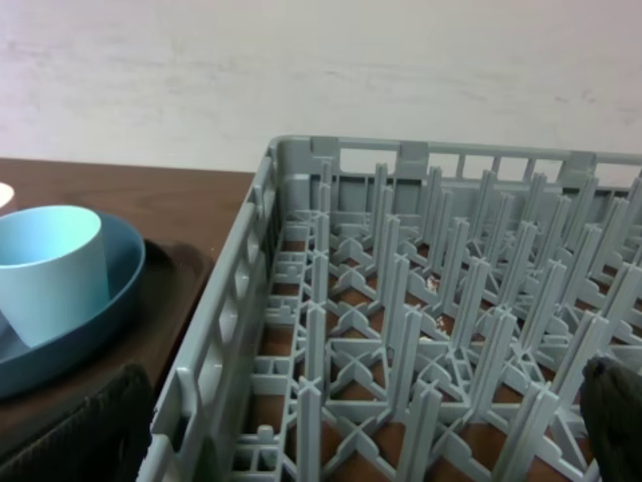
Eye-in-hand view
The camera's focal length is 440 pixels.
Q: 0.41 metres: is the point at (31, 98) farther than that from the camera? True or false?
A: True.
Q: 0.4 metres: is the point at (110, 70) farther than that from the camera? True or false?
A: True.
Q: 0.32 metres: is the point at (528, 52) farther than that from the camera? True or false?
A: True.
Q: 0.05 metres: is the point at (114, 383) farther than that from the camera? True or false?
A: True.
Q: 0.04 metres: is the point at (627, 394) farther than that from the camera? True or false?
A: True.
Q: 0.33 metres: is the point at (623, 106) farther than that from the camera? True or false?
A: True.
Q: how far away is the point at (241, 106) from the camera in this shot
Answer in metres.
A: 0.576
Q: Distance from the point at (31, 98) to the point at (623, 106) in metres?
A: 0.772
